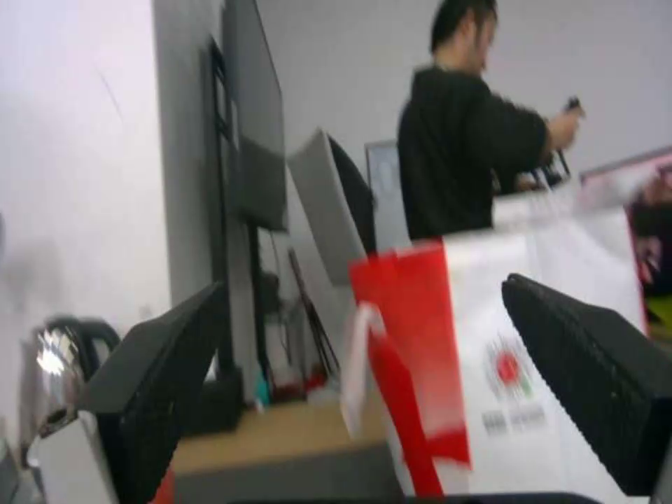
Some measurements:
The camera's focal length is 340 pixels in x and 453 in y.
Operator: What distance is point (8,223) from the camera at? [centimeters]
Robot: Maybe 86.9 cm.
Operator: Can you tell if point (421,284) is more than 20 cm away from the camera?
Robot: Yes.
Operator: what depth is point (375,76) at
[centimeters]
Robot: The depth is 328.4 cm.
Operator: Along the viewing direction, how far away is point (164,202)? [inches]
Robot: 35.3 in or so.
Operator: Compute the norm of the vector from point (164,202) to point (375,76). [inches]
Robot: It's about 109.9 in.
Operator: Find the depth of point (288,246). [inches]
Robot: Point (288,246) sits about 126.4 in away.
